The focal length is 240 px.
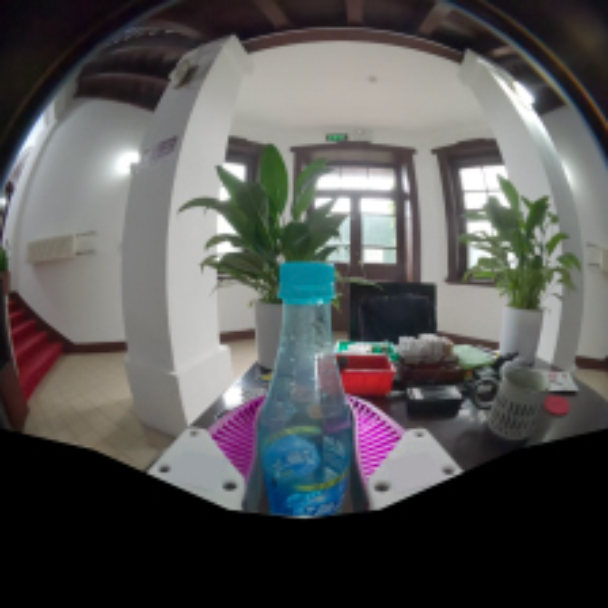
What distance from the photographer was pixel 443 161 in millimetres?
2644

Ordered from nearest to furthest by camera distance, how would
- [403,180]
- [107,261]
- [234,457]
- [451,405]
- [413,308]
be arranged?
1. [234,457]
2. [451,405]
3. [413,308]
4. [107,261]
5. [403,180]

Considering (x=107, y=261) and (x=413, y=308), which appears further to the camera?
(x=107, y=261)

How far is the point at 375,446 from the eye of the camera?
0.079m

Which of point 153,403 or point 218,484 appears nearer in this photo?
point 218,484

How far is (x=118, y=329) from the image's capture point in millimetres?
2537

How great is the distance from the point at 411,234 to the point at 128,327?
11.647 feet

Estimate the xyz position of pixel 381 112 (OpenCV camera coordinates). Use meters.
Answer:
(1.082, -2.714, 2.407)

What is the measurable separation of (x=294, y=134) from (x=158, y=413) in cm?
419.6

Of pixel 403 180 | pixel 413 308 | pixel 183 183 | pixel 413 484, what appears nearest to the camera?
pixel 413 484

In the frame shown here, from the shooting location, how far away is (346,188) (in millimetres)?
3512

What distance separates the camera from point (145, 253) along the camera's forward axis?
1.126m

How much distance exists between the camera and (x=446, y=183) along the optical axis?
2723 millimetres

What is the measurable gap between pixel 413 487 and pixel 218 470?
0.065 metres

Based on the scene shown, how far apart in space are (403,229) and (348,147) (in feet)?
5.099

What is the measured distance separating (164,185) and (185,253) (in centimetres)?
44.8

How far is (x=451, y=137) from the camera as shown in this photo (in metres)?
2.465

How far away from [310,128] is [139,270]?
3498 mm

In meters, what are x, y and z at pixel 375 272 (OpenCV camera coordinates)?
(1.095, -0.465, 3.570)

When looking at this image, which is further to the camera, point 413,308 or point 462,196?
point 462,196

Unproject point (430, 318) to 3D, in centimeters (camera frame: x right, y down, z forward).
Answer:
(44.6, 5.8, 76.5)

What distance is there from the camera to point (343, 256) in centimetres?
370.0

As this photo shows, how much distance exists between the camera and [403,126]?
2.702 meters
